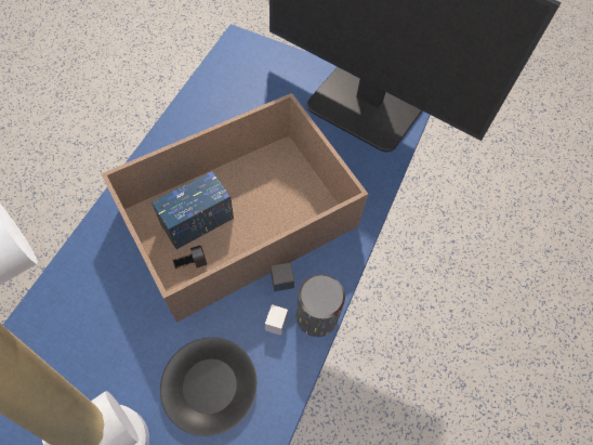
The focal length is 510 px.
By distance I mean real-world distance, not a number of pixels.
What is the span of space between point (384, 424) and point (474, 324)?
492 millimetres

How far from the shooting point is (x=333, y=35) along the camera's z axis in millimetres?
1024

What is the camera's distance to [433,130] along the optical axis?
88.79 inches

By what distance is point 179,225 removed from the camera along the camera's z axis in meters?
0.889

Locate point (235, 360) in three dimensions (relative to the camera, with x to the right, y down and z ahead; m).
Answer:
(-0.102, 0.228, 0.851)

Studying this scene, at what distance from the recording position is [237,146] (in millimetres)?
1020

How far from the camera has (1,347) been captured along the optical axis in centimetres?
48.5

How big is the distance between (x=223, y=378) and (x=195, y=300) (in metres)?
0.136

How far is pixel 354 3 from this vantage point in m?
0.937

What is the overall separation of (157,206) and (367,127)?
1.554 ft

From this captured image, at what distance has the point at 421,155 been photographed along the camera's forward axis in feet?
7.179

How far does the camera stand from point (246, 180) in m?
1.028

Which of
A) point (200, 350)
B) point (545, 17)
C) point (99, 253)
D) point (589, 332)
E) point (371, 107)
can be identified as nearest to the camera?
point (545, 17)

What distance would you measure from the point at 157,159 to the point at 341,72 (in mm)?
486

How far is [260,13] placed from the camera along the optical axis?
256.3 cm

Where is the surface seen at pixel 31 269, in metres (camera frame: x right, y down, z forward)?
(-0.963, 0.169, 1.877)

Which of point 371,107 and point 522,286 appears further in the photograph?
point 522,286

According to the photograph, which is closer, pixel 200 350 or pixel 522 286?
pixel 200 350

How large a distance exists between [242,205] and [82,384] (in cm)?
41.8

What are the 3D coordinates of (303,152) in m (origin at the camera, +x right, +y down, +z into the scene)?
(0.014, -0.144, 1.053)

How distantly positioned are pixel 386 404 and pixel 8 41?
7.525 feet

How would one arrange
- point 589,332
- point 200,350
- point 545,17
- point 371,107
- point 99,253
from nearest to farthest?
point 545,17 < point 200,350 < point 99,253 < point 371,107 < point 589,332

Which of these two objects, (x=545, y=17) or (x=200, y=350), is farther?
(x=200, y=350)
